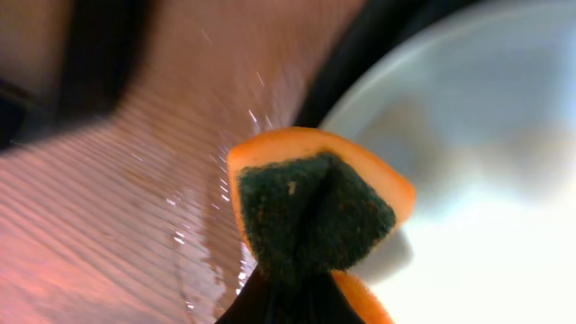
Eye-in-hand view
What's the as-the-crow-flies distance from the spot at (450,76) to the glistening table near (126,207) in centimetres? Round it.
About 16 centimeters
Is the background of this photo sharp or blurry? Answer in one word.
Blurry
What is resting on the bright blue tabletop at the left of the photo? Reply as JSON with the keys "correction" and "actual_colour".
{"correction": "The tabletop is not bright blue.", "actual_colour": "brown"}
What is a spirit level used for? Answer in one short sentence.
It is used to check whether a surface is level or upright.
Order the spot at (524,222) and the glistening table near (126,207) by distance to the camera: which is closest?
The spot at (524,222)
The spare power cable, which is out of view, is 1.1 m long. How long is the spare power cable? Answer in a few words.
1.1 m long
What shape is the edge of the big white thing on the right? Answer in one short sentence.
Its edge is curved, like part of a circle.
